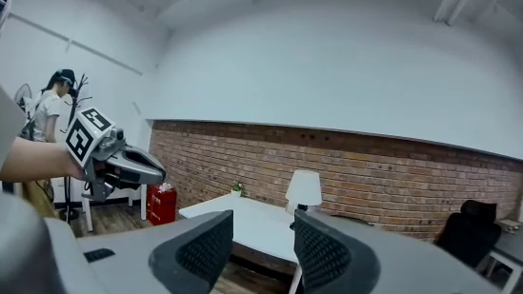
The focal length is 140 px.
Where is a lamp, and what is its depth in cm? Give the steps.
Position in the image: (302, 188)
Edge pixels: (301, 169), (304, 205)
Size in the image = √((304 − 301)² + (205 − 169)²) = 36 px
True size ≈ 19.9 cm
Distance = focal length × true size / size in the image = 140 × 19.9 / 36 = 77.4 cm
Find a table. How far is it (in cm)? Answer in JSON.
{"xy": [237, 223], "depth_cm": 79.0}
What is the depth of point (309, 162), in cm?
112.1
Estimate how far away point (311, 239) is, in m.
0.084
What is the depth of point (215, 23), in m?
1.610
